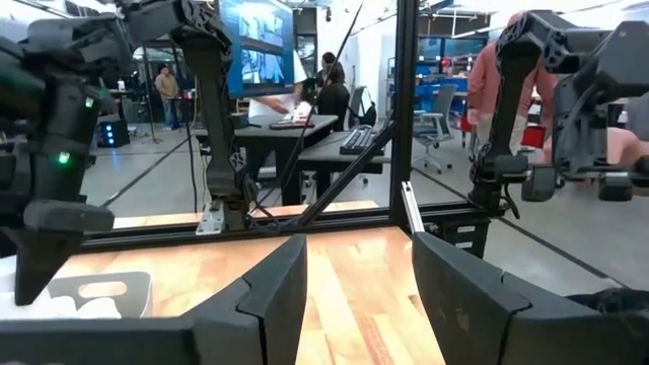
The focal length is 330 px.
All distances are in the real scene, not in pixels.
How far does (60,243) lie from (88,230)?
34mm

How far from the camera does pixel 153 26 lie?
1.336 feet

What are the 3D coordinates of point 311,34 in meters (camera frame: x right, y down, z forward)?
(-0.225, -2.204, 4.774)

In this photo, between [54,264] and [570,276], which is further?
[570,276]

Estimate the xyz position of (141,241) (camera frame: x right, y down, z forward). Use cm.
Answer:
(-37.5, 11.3, 65.8)

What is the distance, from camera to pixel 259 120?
1.461 metres

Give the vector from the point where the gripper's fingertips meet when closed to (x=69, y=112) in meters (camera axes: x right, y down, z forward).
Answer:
(-0.246, -0.087, 0.188)

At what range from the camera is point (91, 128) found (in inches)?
12.48

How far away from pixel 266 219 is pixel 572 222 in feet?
10.219

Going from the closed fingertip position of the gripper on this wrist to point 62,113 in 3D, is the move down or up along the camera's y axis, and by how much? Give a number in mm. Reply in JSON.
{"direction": "up", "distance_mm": 85}

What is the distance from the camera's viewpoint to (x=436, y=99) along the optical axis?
4628 mm

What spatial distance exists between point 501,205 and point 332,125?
3.118ft

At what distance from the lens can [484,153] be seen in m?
0.771

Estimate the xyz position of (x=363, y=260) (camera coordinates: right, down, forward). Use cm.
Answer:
(6.8, 13.9, 61.8)

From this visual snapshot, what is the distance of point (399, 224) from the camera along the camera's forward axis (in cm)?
75.7

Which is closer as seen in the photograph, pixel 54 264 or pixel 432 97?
pixel 54 264

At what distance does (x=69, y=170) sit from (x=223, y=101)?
329 millimetres

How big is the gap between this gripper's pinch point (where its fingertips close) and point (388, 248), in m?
0.570

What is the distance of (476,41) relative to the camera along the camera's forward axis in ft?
16.141

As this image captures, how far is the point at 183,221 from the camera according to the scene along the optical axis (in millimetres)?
763

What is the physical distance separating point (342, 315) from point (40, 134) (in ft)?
1.320

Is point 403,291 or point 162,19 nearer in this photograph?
point 162,19

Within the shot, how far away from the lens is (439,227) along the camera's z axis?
78.1 cm

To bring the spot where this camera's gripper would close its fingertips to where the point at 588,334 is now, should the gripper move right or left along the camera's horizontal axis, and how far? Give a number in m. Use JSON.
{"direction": "right", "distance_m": 0.023}

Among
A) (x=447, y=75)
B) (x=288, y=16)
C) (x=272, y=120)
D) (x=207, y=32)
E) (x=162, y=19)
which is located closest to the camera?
(x=162, y=19)

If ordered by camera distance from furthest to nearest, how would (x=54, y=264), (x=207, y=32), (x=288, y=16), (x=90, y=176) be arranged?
(x=90, y=176), (x=288, y=16), (x=207, y=32), (x=54, y=264)

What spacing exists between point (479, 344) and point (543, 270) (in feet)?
8.311
